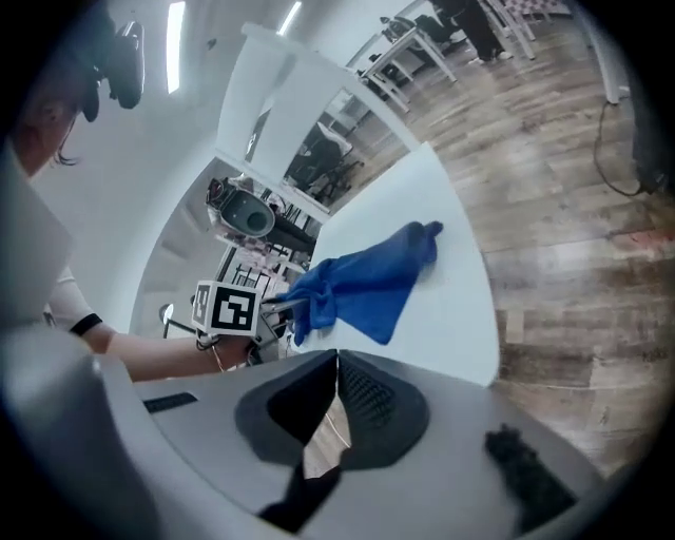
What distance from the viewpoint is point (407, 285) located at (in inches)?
7.04

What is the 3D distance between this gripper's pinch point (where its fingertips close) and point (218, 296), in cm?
15.4

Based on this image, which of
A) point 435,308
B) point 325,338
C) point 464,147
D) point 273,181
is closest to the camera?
point 435,308

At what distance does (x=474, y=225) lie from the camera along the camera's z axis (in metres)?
0.513

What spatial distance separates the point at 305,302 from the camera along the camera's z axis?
0.941ft

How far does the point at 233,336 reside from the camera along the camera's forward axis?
7.67 inches

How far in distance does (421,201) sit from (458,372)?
0.712 ft

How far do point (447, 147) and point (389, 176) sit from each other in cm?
96.8

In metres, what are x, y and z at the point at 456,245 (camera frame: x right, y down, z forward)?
(0.123, -0.027, 0.144)

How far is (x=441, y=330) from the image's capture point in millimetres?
129

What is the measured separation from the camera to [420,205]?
207 millimetres

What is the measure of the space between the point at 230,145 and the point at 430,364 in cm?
60.8

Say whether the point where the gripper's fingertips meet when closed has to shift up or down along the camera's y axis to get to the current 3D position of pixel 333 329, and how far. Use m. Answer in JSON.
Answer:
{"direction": "down", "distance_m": 0.048}

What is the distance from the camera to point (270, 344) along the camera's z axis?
8.30 inches

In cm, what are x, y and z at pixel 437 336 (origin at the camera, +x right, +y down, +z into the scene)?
(9.2, 6.2, 13.0)

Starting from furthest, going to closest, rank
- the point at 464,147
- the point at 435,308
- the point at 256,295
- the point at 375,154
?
the point at 375,154 > the point at 464,147 > the point at 256,295 > the point at 435,308

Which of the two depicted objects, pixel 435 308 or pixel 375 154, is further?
pixel 375 154

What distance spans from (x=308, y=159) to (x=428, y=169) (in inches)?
110.08

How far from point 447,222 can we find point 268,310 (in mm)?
270

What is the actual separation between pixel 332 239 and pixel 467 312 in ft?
1.152

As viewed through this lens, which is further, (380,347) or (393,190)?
(393,190)

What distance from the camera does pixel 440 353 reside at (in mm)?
121

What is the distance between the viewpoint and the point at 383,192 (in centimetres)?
30.3

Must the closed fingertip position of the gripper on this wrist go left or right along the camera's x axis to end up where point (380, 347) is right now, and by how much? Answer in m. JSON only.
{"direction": "right", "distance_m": 0.056}

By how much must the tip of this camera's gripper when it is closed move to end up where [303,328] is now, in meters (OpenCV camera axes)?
(-0.066, 0.063, 0.201)

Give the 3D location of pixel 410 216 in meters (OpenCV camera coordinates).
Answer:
(0.106, -0.081, 0.217)

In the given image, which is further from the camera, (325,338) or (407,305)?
(325,338)
